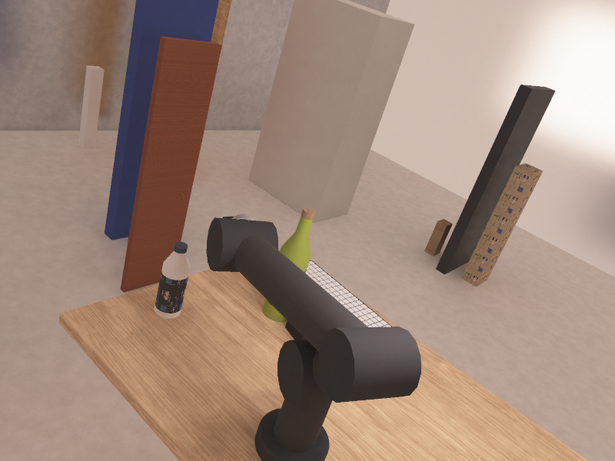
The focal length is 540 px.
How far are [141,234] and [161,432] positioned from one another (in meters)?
1.817

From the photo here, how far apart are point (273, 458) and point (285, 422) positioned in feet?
0.216

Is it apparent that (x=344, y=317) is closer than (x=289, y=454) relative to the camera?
Yes

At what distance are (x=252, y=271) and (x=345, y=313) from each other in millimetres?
216

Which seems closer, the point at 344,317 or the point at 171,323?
the point at 344,317

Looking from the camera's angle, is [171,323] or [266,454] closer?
[266,454]

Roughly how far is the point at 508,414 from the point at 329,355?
2.359ft

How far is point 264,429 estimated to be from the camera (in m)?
1.003

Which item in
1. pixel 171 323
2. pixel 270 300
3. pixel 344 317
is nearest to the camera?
pixel 344 317

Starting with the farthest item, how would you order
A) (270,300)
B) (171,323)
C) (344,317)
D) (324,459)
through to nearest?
(171,323)
(324,459)
(270,300)
(344,317)

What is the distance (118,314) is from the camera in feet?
3.997

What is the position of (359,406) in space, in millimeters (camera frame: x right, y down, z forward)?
(113, 383, 1179)

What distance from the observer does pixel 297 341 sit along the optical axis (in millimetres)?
920

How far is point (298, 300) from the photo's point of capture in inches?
34.97

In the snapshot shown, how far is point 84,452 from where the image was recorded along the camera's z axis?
6.380ft

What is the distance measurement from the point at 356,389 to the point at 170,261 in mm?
607

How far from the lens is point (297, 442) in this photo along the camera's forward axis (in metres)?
0.965

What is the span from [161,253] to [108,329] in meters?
1.722

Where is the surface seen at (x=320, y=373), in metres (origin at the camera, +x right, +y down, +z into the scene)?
(0.020, 0.217, 0.822)

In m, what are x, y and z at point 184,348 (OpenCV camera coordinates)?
(-0.268, 0.258, 1.184)

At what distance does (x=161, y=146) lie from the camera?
2500 millimetres

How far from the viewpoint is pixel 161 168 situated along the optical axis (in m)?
2.570

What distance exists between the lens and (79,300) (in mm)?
2653
